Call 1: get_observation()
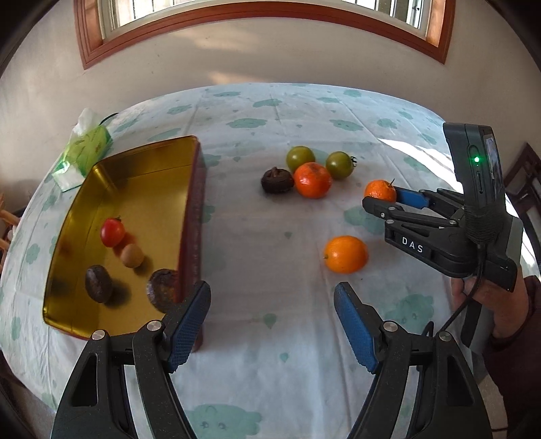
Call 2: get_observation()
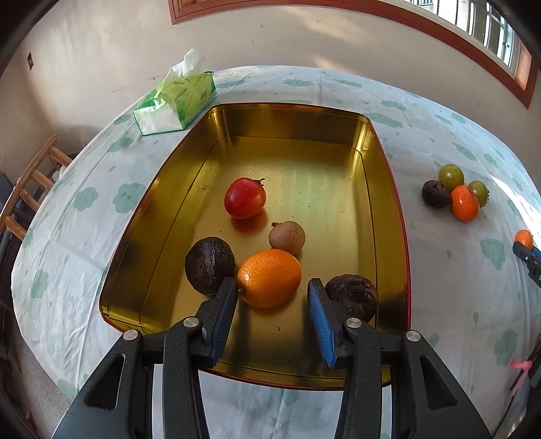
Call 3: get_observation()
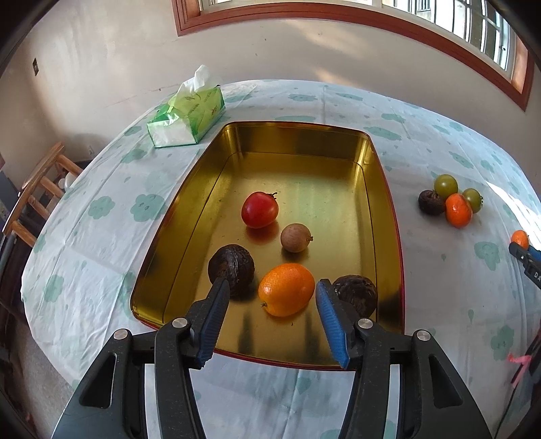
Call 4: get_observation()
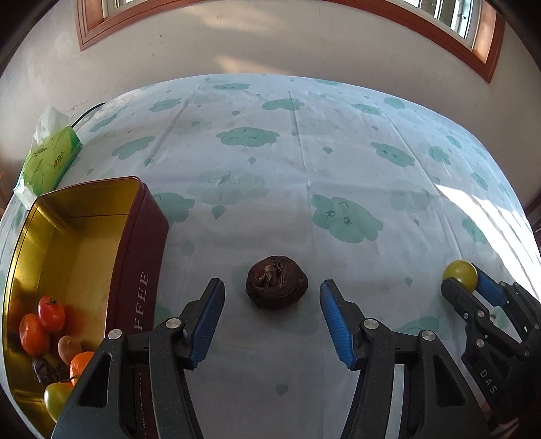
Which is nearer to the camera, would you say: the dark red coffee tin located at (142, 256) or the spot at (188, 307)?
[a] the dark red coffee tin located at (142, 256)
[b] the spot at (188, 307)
b
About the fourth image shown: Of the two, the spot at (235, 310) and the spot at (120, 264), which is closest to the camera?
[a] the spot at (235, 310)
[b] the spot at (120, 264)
b
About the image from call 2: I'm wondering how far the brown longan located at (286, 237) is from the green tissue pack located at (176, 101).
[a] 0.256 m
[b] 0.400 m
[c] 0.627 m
a
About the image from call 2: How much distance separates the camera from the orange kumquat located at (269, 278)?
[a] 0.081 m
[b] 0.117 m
b
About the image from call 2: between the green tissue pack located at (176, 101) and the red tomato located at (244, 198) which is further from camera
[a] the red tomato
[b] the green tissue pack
b
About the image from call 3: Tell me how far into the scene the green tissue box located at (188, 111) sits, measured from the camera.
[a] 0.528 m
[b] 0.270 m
b
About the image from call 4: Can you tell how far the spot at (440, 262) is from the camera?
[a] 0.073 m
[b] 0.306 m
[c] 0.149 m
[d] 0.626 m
c
